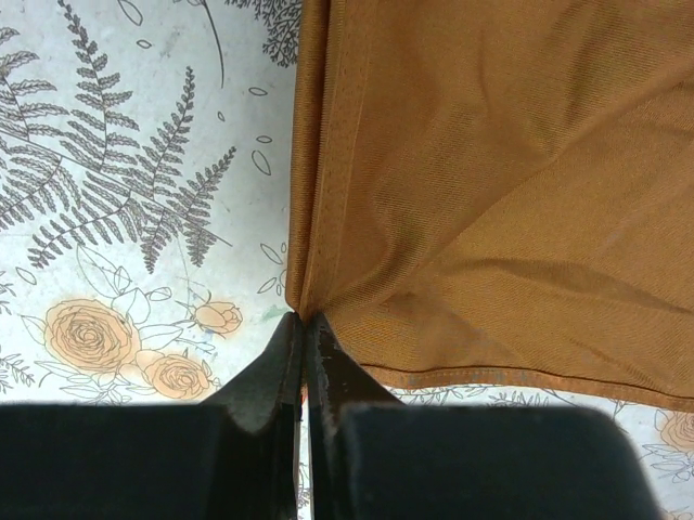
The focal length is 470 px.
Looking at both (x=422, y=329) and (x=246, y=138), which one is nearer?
(x=246, y=138)

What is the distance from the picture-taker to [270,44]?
143 mm

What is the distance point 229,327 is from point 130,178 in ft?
0.23

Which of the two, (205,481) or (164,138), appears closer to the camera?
(205,481)

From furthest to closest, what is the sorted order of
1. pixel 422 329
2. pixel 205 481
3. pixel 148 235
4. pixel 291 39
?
pixel 422 329 > pixel 148 235 > pixel 291 39 > pixel 205 481

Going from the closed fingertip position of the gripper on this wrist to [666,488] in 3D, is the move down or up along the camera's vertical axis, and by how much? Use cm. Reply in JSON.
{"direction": "down", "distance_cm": 10.3}

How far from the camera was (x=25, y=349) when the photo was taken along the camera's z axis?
0.19 m

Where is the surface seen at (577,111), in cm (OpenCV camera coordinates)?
(7.2, -4.7, 15.4)

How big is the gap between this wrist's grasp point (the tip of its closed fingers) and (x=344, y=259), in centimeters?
3.0

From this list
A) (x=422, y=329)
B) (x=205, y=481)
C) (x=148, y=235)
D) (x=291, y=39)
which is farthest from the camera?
(x=422, y=329)

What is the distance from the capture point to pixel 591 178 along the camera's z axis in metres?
0.17

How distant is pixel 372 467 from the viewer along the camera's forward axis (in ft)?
0.10

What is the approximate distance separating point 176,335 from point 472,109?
0.14m

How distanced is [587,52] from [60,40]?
0.526 ft

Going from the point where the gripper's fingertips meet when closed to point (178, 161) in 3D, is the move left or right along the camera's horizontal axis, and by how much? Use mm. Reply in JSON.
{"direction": "left", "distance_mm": 45}

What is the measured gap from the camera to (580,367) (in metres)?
0.21

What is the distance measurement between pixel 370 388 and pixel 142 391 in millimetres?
159

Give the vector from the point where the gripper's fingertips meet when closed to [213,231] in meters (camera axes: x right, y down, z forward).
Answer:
(-0.037, -0.031, 0.023)

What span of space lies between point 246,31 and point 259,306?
0.331ft

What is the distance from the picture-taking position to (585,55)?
0.480 feet

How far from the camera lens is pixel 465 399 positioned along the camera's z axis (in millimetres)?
220

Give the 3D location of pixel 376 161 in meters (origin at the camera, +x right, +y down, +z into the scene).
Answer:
(0.009, -0.032, 0.156)

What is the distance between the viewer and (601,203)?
172 millimetres

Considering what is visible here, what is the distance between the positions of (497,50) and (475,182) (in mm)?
41

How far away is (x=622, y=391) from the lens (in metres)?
0.22

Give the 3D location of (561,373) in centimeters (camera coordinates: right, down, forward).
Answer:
(9.3, 5.0, 21.2)
